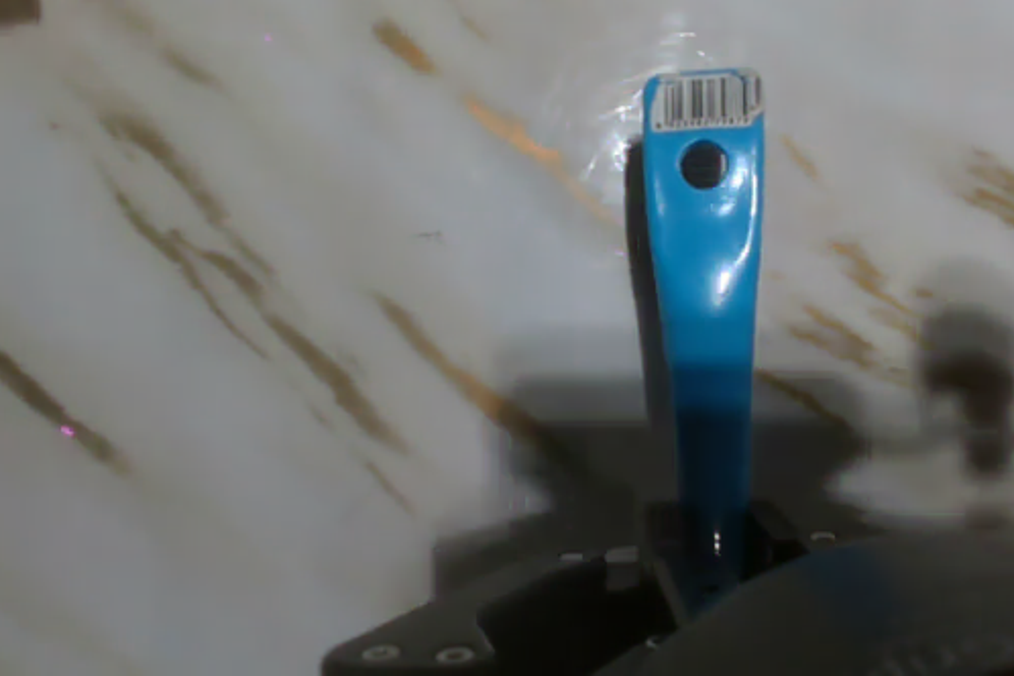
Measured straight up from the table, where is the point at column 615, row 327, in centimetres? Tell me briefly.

It's 0.0cm up.

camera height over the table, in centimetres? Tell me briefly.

The camera is at 23.8cm.

